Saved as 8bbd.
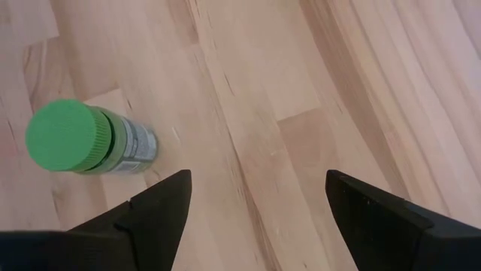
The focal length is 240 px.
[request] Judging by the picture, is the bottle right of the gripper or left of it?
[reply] Left.
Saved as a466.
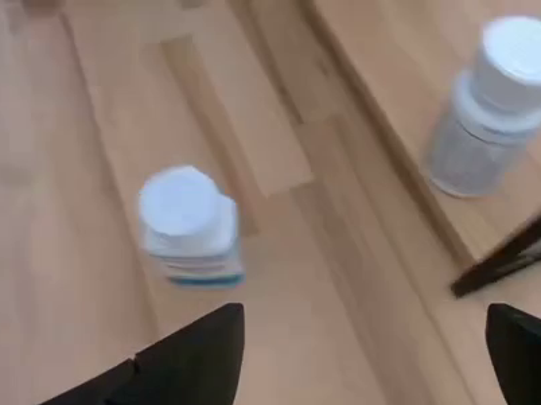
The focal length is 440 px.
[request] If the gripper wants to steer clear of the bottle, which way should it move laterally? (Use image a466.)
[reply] Left.
